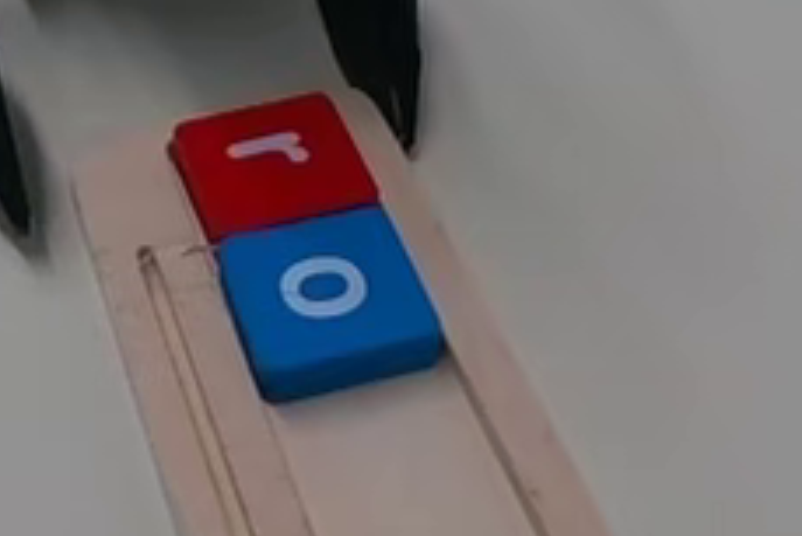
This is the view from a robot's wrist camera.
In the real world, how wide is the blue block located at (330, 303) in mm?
31 mm
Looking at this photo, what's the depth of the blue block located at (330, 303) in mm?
225 mm
